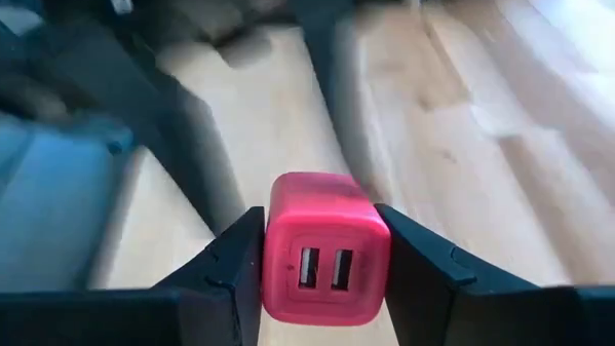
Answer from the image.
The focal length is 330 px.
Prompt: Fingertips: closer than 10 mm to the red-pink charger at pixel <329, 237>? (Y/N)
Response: N

